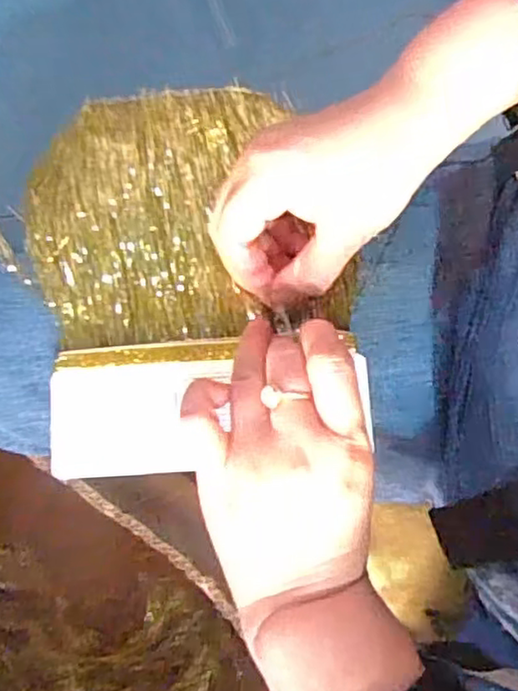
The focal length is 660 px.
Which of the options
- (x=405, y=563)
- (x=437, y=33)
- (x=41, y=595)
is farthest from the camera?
(x=41, y=595)

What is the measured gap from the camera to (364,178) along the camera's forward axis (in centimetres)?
30.1

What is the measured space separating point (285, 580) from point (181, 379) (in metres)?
0.117

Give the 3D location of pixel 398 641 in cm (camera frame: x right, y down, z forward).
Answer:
(5.7, 11.9, 27.3)

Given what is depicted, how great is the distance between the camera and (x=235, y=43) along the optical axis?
38.95 inches

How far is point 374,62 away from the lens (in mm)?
1020

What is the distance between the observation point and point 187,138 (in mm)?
377

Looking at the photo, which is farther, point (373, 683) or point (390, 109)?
point (390, 109)

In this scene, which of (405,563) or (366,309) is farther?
(405,563)

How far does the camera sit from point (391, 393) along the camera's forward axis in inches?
14.49

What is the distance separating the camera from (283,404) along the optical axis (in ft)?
0.899

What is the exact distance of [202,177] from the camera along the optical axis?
14.45 inches

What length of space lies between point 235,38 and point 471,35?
796 millimetres

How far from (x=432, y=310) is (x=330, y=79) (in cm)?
77.8

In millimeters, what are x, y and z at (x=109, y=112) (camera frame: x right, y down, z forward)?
(-90, -140, 391)

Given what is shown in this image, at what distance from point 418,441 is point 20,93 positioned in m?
0.902

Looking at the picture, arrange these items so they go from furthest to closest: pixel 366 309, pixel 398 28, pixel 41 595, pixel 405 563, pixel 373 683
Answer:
1. pixel 398 28
2. pixel 41 595
3. pixel 405 563
4. pixel 366 309
5. pixel 373 683

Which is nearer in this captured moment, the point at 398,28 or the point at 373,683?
the point at 373,683

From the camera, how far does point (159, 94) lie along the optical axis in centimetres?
40.0

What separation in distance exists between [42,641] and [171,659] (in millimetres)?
163

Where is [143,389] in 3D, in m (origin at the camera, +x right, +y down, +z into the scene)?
(-0.062, 0.023, 0.357)

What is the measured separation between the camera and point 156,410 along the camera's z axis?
0.353 metres

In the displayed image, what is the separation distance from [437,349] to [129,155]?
20.5 centimetres
